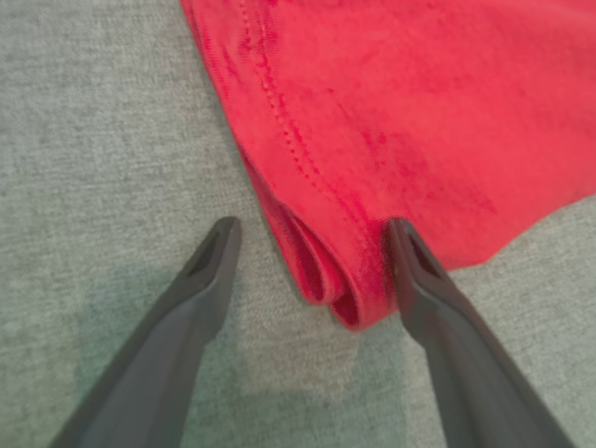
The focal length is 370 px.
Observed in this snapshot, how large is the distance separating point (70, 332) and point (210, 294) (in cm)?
3.3

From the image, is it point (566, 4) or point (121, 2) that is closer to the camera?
point (121, 2)

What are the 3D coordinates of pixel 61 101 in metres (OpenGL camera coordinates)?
(-0.054, 0.028, -0.083)

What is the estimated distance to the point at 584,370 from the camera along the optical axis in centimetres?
11.8

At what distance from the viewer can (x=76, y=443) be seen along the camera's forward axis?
5.5 centimetres

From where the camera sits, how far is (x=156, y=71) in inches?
3.51

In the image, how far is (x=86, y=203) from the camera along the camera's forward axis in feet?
0.272

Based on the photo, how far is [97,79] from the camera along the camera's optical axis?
85 mm

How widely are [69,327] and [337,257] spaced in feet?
0.203

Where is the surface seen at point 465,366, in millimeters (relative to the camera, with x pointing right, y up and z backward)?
(30, -26, -66)

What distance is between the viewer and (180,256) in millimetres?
88

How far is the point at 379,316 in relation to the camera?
0.095 m

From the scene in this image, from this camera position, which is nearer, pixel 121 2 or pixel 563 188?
pixel 121 2

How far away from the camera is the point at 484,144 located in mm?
110

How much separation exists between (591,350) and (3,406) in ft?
0.539

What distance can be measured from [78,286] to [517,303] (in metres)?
0.119
